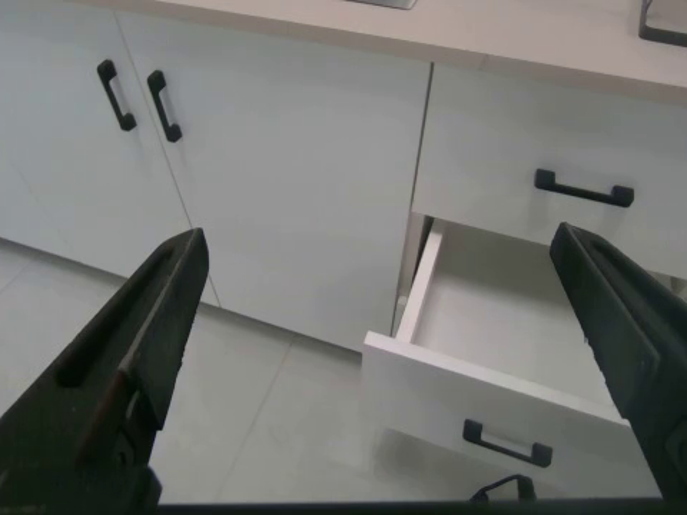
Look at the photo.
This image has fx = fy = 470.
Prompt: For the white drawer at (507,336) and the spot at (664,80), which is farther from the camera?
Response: I'd go with the white drawer at (507,336).

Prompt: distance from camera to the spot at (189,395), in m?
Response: Approximately 1.032 m.

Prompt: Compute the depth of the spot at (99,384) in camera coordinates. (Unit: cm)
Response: 7.9 cm or so.

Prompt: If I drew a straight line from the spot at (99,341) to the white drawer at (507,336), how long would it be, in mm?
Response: Roughly 704 mm in a straight line.

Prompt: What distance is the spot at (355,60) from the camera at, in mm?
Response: Roughly 503 mm from the viewpoint.

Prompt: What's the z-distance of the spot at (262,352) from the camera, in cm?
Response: Looks like 109.3 cm.

